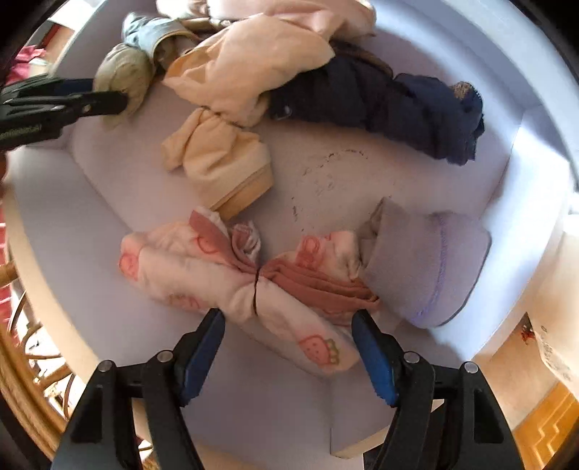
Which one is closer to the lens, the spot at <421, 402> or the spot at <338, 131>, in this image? The spot at <421, 402>.
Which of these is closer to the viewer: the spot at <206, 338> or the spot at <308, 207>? The spot at <206, 338>.
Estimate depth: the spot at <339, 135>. 11 cm.
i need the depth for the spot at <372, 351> 8 cm.
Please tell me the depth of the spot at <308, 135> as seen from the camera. 11 cm.
